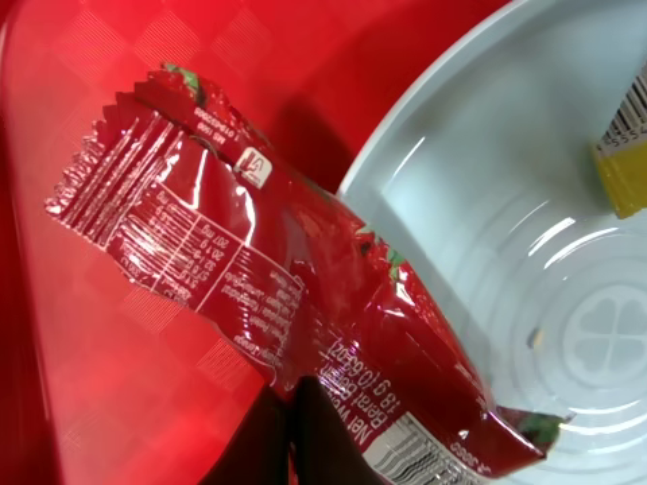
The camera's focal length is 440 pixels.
distance from camera to the spot at [76, 100] (centimeters) ... 9
distance from camera to the spot at [351, 369] (centimeters) ... 9
distance from camera to the spot at [574, 406] (centimeters) ... 13
distance from camera to the spot at [463, 412] (centimeters) ... 10
distance from camera to the spot at [162, 128] (centimeters) ... 8
distance from camera to the spot at [139, 42] (centimeters) ... 9
measured distance the spot at [463, 412] to the spot at [162, 128] (centimeters) ... 8
